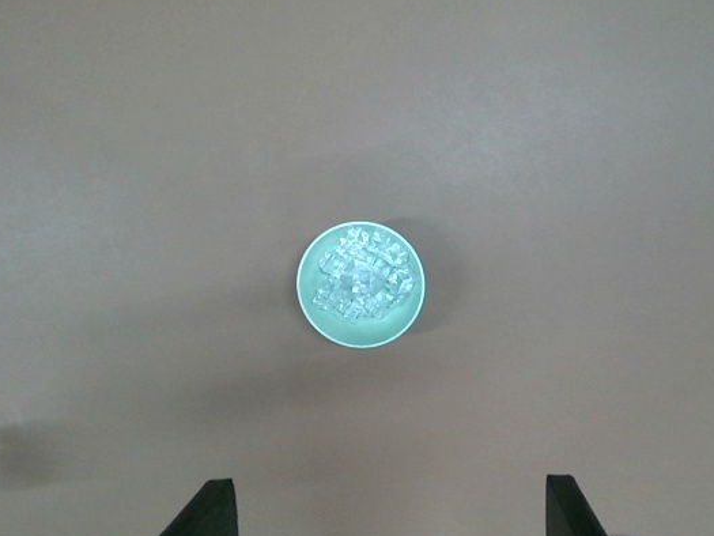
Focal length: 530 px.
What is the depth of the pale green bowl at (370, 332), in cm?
57.6
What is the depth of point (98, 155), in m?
0.58
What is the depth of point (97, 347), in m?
0.62
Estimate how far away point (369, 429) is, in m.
0.64
